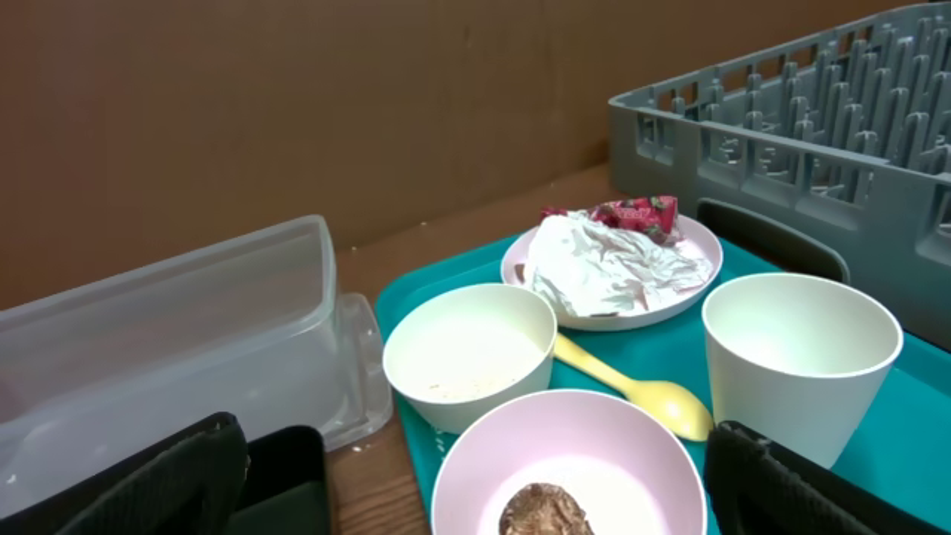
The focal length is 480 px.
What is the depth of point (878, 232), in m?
0.317
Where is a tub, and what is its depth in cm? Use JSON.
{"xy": [165, 349], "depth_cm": 44.5}
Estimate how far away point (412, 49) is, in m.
0.550
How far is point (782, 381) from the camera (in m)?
0.202
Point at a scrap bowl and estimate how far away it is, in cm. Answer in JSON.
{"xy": [568, 468], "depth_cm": 26.1}
